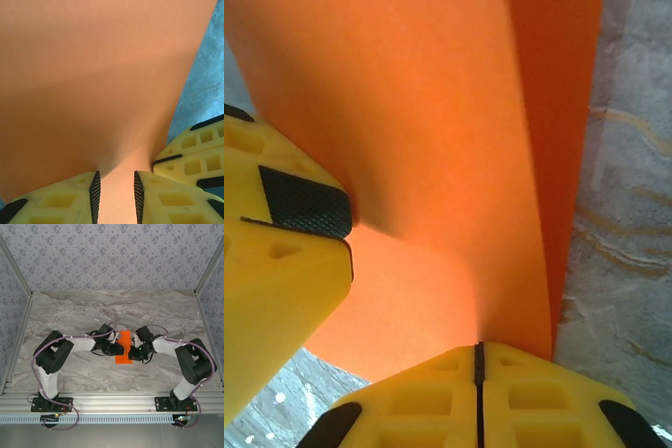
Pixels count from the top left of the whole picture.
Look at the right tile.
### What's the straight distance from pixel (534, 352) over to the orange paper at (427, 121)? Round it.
6 centimeters

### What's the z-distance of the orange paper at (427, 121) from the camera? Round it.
8 centimeters

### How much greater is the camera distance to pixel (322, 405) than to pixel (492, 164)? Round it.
9 centimeters

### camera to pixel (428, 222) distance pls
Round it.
9 centimeters

